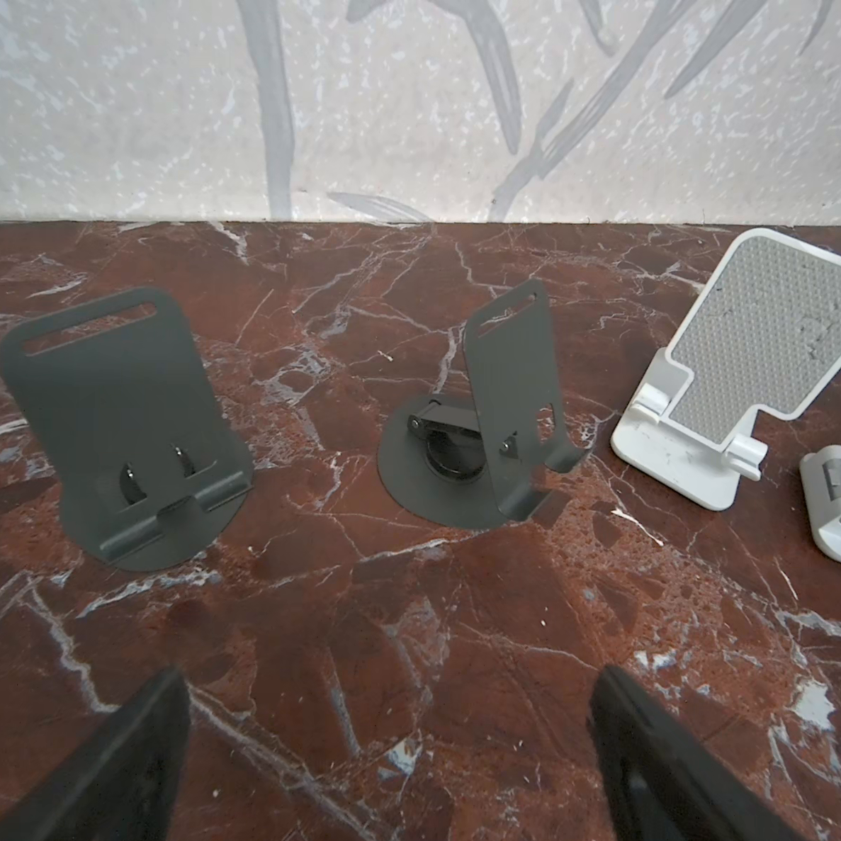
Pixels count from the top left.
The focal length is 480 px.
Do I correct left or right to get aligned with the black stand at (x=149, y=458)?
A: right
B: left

B: left

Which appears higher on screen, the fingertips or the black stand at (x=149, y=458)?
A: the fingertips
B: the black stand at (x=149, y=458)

B: the black stand at (x=149, y=458)

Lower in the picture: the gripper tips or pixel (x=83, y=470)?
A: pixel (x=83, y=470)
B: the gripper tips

B: the gripper tips

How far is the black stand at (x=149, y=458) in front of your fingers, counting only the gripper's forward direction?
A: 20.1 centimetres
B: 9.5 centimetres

B: 9.5 centimetres

